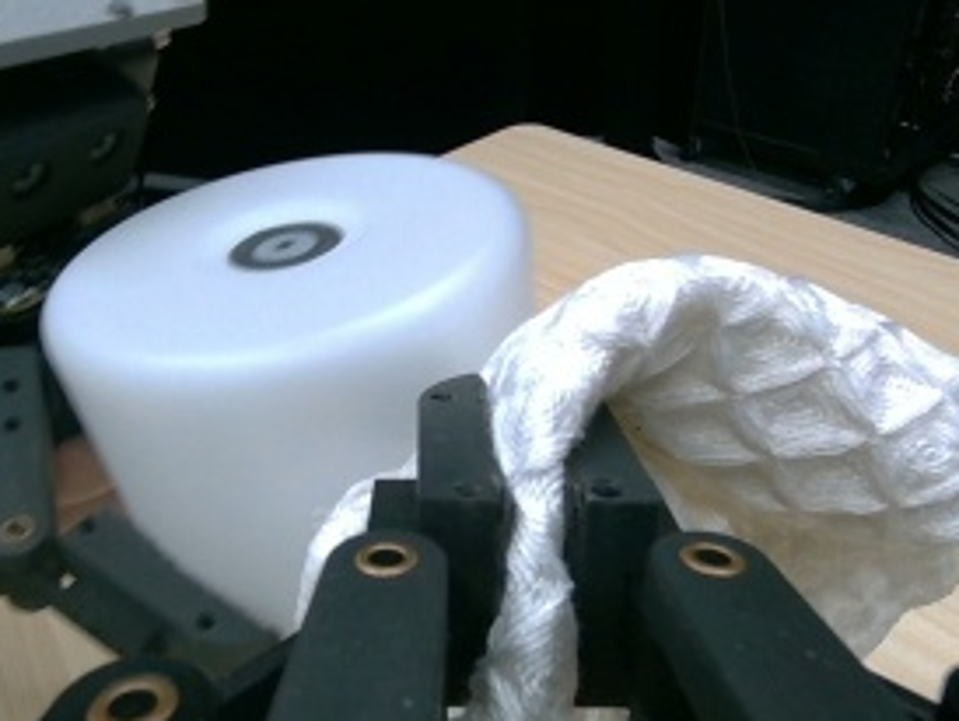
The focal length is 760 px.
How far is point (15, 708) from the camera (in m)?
0.291
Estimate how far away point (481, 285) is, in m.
0.108
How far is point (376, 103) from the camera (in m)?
1.212
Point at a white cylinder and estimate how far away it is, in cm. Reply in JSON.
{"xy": [260, 316], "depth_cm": 10.8}
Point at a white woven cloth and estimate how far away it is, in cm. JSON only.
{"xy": [862, 453], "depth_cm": 9.7}
